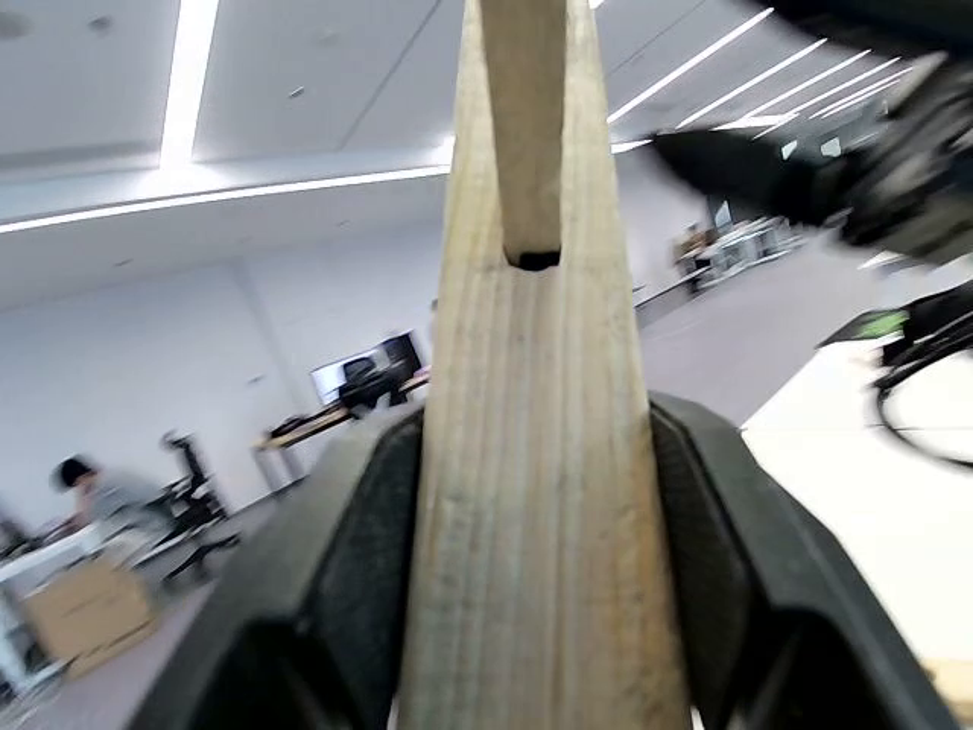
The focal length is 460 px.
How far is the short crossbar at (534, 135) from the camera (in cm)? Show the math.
Real size ~ 1.1 cm
Opposite edges: (494, 135), (561, 135)
Apparent size = 561 - 494 = 67 px
Distance from the camera = focal length * real size / apparent size = 460 * 1.1 / 67 = 7.6 cm
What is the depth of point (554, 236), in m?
0.090
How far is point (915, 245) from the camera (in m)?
0.182
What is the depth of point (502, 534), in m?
0.074
